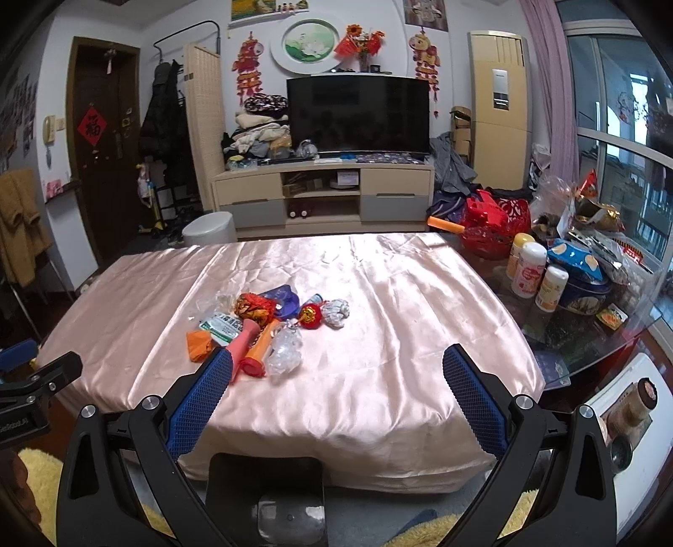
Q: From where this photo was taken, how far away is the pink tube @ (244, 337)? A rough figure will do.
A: Roughly 13 in.
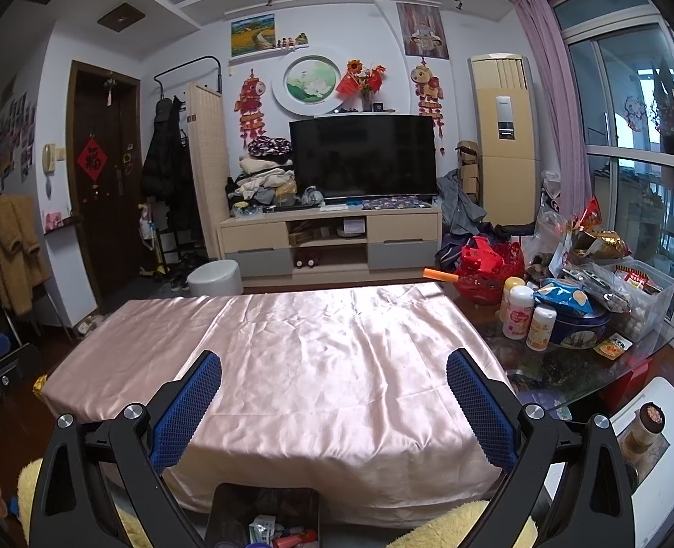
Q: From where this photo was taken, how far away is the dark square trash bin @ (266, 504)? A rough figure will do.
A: Roughly 17 in.
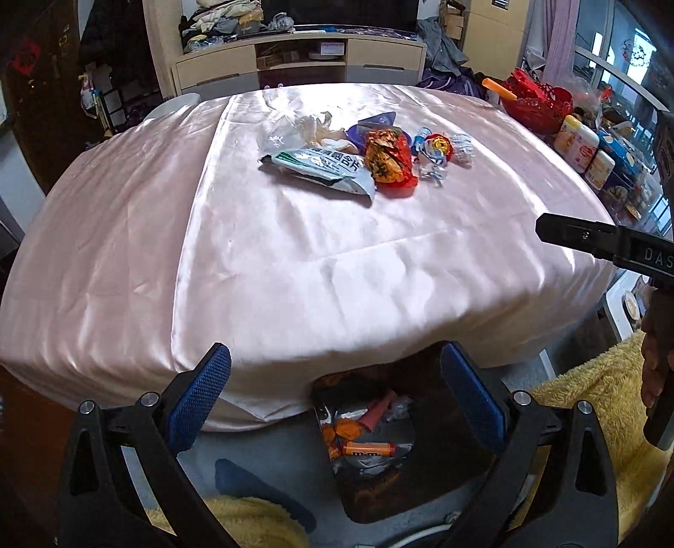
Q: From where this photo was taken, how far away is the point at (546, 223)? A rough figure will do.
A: Roughly 5 in.
